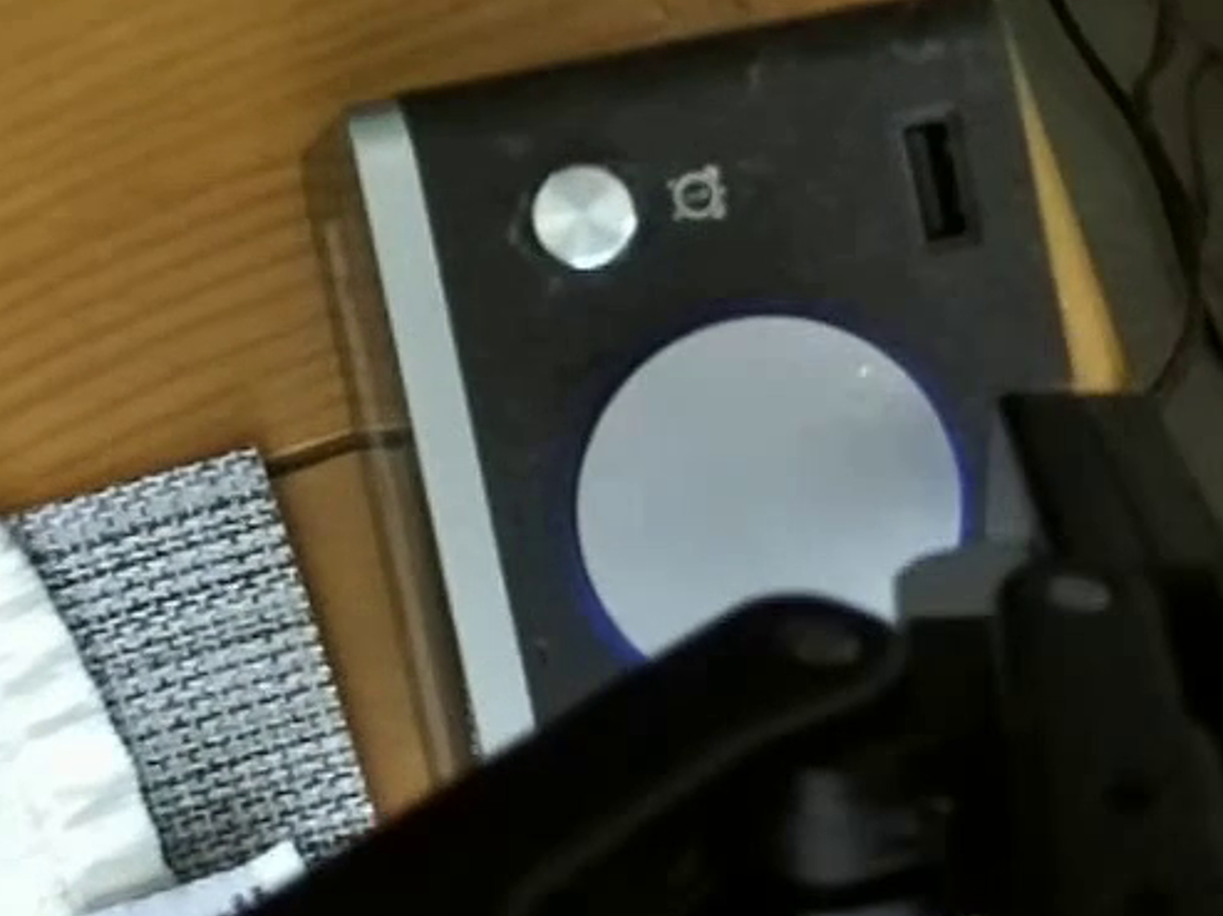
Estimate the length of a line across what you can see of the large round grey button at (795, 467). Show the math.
Physical span ≈ 3.9 cm
Edge pixels: (573, 506), (949, 441)
Apparent span = √((949 - 573)² + (506 - 441)²) = 382 px
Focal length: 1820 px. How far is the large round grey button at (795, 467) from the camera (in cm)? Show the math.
Distance from the camera = focal length · physical span / apparent span = 1820 · 3.9 / 382 = 18.6 cm
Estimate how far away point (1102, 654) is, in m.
0.12
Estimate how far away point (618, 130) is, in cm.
18.5
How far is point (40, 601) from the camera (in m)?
0.24
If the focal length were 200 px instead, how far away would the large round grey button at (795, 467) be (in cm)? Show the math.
Distance from the camera = focal length · physical span / apparent span = 200 · 3.9 / 382 = 2.0 cm
